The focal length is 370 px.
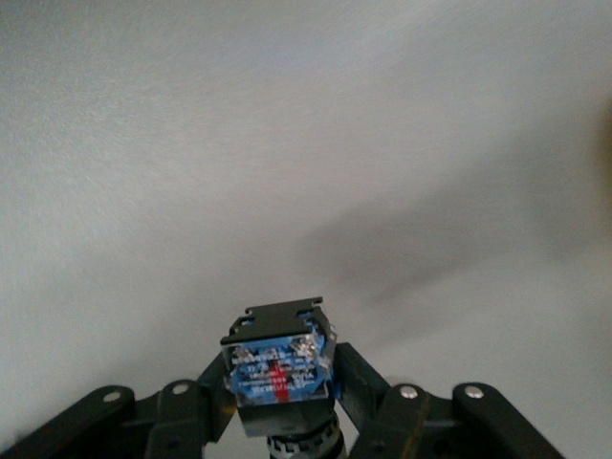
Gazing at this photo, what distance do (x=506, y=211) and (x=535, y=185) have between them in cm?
2.0

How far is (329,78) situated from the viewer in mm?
184

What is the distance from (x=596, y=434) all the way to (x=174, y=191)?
33.0 centimetres

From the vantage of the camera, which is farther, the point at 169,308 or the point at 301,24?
the point at 169,308

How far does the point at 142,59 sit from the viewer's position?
180 millimetres

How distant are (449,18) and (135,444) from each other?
21.2cm

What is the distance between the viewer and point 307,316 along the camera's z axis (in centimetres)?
13.1

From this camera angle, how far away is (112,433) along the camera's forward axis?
98mm

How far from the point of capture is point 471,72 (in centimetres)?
18.3

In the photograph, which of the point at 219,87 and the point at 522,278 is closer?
the point at 219,87

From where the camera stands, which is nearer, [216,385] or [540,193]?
[216,385]

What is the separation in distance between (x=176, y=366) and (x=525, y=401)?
0.24 meters

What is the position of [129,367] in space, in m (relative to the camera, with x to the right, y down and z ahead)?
(-0.117, 0.090, 0.241)

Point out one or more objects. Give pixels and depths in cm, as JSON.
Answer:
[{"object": "yellow-capped switch", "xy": [278, 369], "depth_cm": 11.6}]

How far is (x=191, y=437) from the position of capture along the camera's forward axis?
0.09 metres

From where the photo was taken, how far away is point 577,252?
21.6 cm

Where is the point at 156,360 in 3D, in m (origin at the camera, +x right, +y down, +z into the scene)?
(-0.099, 0.084, 0.239)

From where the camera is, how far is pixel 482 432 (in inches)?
3.56
